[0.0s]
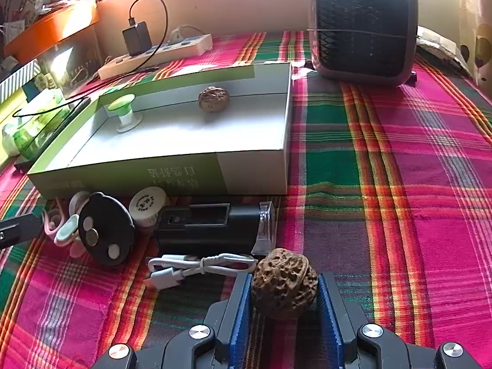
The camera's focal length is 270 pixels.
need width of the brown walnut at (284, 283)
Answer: Approx. 2.8 cm.
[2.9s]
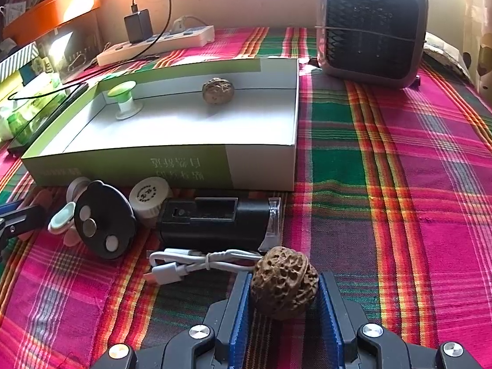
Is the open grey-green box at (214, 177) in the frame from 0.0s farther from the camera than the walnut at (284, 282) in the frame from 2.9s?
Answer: Yes.
